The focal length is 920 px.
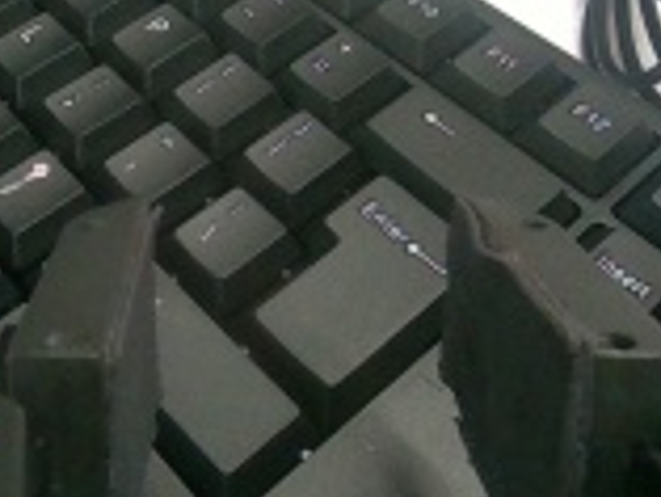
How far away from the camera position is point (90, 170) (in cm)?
15.2

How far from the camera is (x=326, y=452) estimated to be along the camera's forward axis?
0.419 feet

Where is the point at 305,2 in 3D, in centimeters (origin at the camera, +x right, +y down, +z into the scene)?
(-0.5, -4.7, 17.3)

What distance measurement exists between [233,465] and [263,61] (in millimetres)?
76

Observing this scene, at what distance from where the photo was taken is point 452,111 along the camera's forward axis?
16.0 cm

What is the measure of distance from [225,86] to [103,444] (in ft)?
0.319

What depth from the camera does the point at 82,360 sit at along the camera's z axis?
0.235ft

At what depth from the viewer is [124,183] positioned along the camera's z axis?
0.147 meters

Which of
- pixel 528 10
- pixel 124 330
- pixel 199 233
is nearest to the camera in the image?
pixel 124 330

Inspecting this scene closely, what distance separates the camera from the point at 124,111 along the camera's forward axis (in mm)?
156

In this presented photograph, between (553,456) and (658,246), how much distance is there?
0.267 feet

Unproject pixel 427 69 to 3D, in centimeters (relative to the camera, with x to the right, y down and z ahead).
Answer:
(1.7, -3.3, 16.9)

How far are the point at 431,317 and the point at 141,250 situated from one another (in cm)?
6.0

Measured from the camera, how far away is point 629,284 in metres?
0.142

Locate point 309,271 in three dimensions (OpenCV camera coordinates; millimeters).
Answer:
(-4, 3, 140)

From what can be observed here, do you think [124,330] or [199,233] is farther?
[199,233]

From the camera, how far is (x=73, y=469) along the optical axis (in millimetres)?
74

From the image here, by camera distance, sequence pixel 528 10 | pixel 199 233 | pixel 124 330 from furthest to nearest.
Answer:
pixel 528 10 > pixel 199 233 > pixel 124 330

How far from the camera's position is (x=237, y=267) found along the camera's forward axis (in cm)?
14.0

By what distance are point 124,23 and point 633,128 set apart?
0.307 ft

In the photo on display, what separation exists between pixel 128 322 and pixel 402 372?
6.5cm

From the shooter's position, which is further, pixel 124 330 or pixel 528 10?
pixel 528 10
